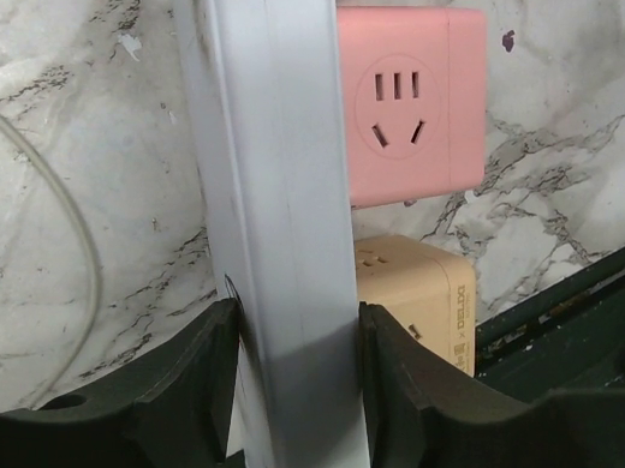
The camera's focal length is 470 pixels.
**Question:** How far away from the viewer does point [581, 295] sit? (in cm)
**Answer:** Close to 28.8 centimetres.

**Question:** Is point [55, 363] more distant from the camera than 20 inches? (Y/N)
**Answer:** N

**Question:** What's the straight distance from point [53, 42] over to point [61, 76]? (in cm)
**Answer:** ~1.1 centimetres

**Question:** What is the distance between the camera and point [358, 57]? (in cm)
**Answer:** The depth is 13.7 centimetres.

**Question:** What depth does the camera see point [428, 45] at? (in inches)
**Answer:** That's 5.7 inches.

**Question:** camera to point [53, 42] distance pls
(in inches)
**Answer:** 6.3 inches from the camera.

